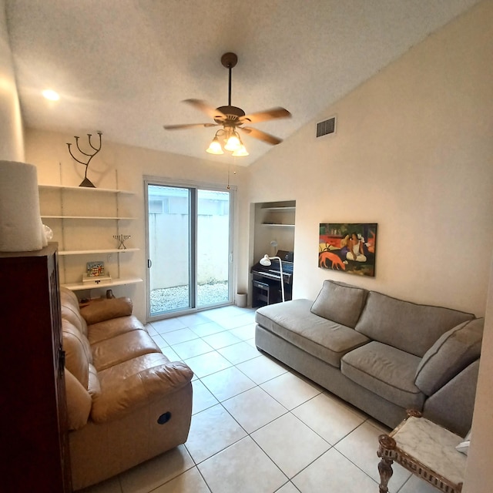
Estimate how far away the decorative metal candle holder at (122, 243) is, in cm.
376.4
